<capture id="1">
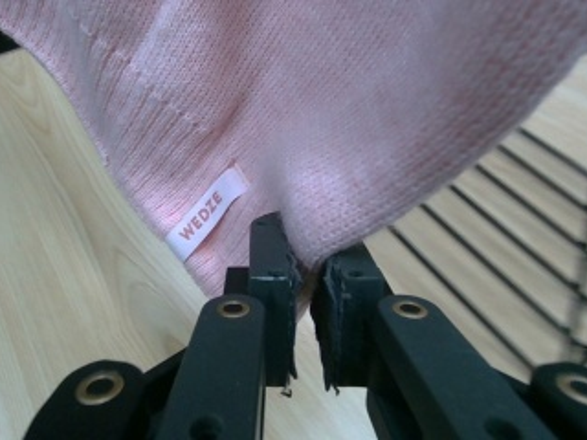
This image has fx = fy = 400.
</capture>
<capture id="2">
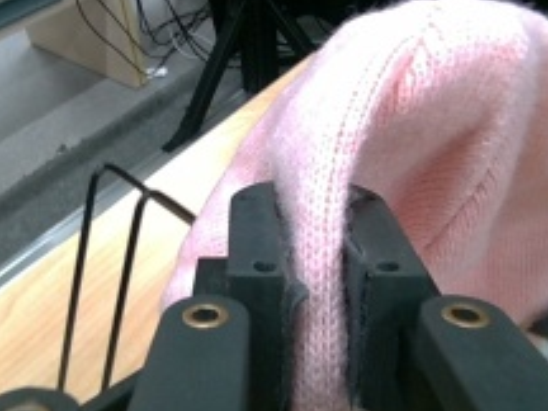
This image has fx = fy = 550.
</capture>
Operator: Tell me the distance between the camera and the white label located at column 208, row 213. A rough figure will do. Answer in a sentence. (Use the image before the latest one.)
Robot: Relative to the camera, the white label located at column 208, row 213 sits at a depth of 15 cm.
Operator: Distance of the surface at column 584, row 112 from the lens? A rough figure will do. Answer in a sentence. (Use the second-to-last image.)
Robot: Along the camera's viewing axis, the surface at column 584, row 112 is 36 cm out.
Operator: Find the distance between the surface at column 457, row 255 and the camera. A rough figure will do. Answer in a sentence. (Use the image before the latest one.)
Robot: The depth of the surface at column 457, row 255 is 27 cm.
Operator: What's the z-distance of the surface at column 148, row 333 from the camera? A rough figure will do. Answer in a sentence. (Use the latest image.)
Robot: Measured from the camera, the surface at column 148, row 333 is 36 cm away.
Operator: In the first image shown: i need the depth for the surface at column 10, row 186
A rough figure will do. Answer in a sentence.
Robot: From the look of it, the surface at column 10, row 186 is 28 cm from the camera.
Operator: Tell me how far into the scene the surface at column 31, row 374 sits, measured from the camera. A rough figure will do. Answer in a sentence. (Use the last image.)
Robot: From the lens, the surface at column 31, row 374 is about 34 cm away.
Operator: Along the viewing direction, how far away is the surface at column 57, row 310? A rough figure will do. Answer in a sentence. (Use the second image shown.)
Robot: Looking through the camera, the surface at column 57, row 310 is about 37 cm away.
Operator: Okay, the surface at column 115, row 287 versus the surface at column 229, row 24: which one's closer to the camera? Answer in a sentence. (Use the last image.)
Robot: Of the surface at column 115, row 287 and the surface at column 229, row 24, nearest the camera position is the surface at column 115, row 287.
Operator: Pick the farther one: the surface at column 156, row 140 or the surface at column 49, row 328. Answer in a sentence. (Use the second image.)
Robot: Between the surface at column 156, row 140 and the surface at column 49, row 328, the object deeper in the scene is the surface at column 156, row 140.
